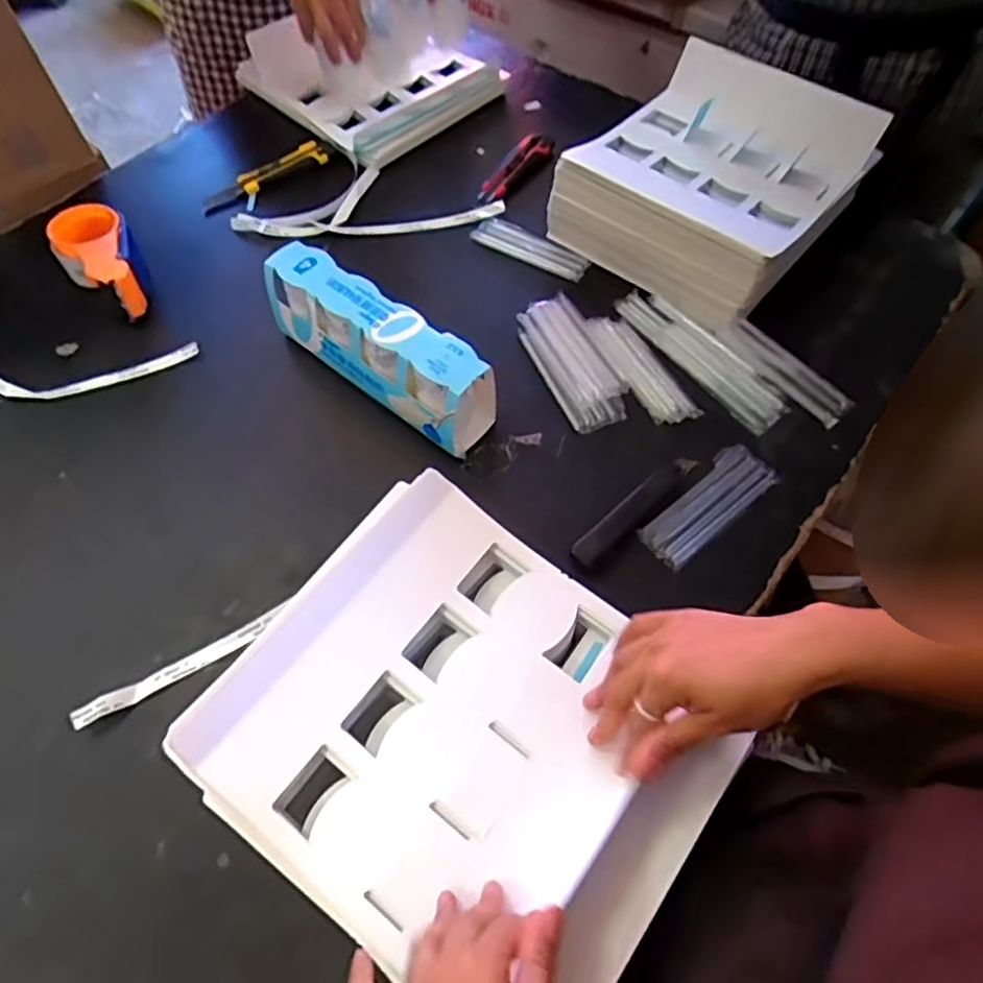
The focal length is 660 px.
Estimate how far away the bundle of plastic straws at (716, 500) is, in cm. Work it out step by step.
Endpoints: (654, 555), (758, 458)
Real span ≈ 14.1 cm
Apparent span = √((758 − 654)² + (555 − 458)²) = 142 px
Depth = focal length × real span ÷ apparent span = 660 × 14.1 ÷ 142 = 65.5 cm
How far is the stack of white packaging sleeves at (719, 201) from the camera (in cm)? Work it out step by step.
Endpoints: (562, 152), (782, 276)
Real span ≈ 31.4 cm
Apparent span = √((782 − 562)² + (276 − 152)²) = 253 px
Depth = focal length × real span ÷ apparent span = 660 × 31.4 ÷ 253 = 81.9 cm
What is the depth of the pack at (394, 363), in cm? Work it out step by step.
Endpoints: (266, 260), (493, 425)
Real span ≈ 29.1 cm
Apparent span = √((493 − 266)² + (425 − 260)²) = 281 px
Depth = focal length × real span ÷ apparent span = 660 × 29.1 ÷ 281 = 68.3 cm
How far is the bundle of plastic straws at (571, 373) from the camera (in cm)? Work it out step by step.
Endpoints: (534, 302), (609, 425)
Real span ≈ 16.1 cm
Apparent span = √((609 − 534)² + (425 − 302)²) = 144 px
Depth = focal length × real span ÷ apparent span = 660 × 16.1 ÷ 144 = 73.8 cm
